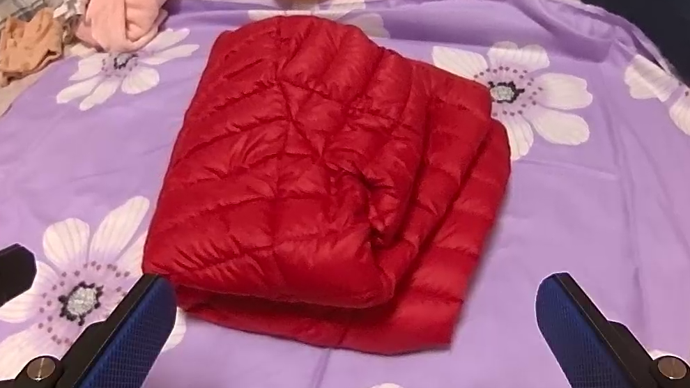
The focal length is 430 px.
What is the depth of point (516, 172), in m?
0.40
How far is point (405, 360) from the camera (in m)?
0.27
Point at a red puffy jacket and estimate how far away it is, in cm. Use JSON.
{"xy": [335, 180], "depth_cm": 26.0}
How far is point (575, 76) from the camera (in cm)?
51.8
